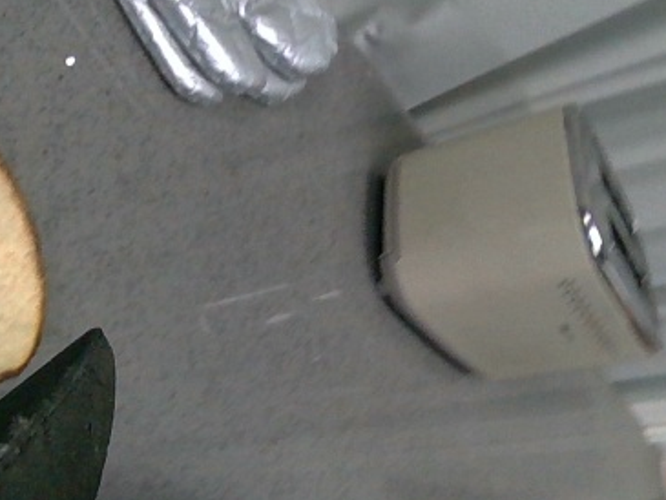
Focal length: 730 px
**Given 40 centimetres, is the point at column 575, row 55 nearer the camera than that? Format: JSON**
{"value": false}

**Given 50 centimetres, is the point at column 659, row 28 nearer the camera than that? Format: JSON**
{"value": false}

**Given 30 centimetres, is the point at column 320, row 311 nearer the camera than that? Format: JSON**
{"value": false}

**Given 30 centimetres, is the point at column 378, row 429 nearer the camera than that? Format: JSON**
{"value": false}

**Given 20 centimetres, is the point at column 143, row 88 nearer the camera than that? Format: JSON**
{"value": false}

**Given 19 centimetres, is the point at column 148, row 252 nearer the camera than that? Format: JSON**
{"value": false}

